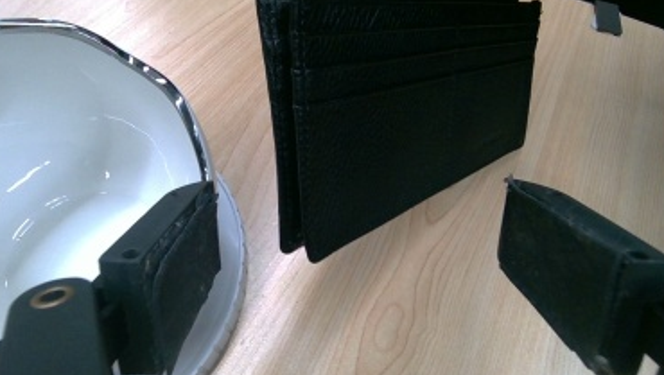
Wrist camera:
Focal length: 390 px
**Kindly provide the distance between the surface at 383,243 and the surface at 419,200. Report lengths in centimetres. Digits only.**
5.6

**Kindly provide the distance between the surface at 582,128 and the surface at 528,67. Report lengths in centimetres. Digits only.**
8.9

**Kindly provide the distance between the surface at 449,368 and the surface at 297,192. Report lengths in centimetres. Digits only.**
12.8

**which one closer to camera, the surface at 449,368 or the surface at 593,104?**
surface at 449,368

